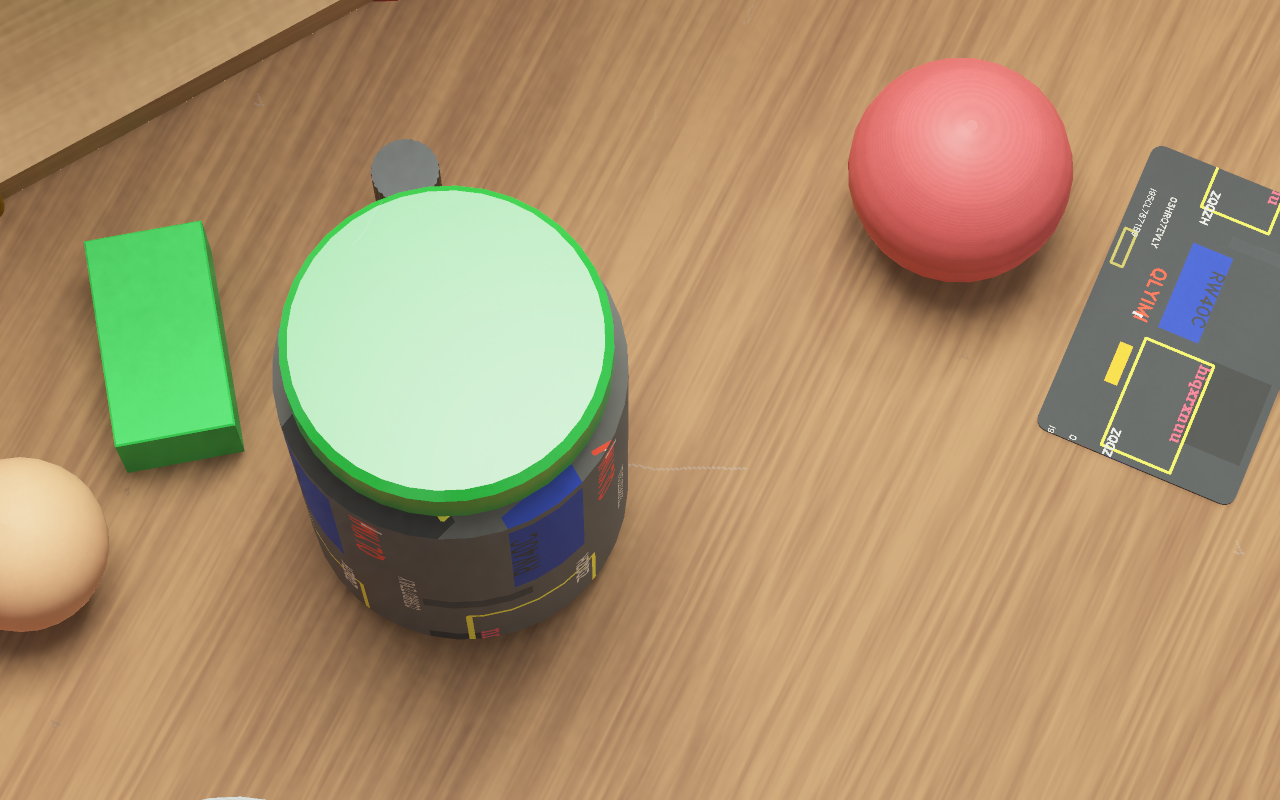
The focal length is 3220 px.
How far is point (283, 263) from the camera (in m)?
0.838
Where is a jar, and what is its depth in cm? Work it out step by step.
Position in the image: (456, 410)
Opposite edges: (277, 413), (627, 413)
Size in pixels = 627 - 277 = 350 px
Real size: about 7.8 cm
Distance from the camera = focal length * real size / size in pixels = 3220 * 7.8 / 350 = 71.8 cm
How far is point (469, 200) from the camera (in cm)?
72.0
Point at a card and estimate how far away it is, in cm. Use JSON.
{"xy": [1179, 331], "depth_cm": 83.3}
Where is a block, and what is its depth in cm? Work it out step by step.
Position in the image: (163, 347)
Opposite edges: (143, 231), (182, 462)
Size in pixels = sqrt((182 - 143)^2 + (462 - 231)^2) = 234 px
Real size: about 5.9 cm
Distance from the camera = focal length * real size / size in pixels = 3220 * 5.9 / 234 = 81.2 cm
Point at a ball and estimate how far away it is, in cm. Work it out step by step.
Position in the image: (960, 169)
Opposite edges: (848, 170), (1072, 170)
Size in pixels = 1072 - 848 = 224 px
Real size: about 5.6 cm
Distance from the camera = focal length * real size / size in pixels = 3220 * 5.6 / 224 = 80.5 cm
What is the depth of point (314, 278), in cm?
71.4
